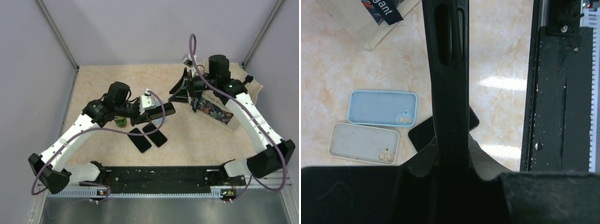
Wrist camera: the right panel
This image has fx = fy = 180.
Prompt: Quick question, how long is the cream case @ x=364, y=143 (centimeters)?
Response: About 15.3 cm

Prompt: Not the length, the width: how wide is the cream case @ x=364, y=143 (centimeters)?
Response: About 7.7 cm

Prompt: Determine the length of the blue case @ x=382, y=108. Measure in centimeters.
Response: About 15.2 cm

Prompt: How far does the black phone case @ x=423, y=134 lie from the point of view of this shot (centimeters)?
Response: About 39.1 cm

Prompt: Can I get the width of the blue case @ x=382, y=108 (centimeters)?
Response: About 7.7 cm

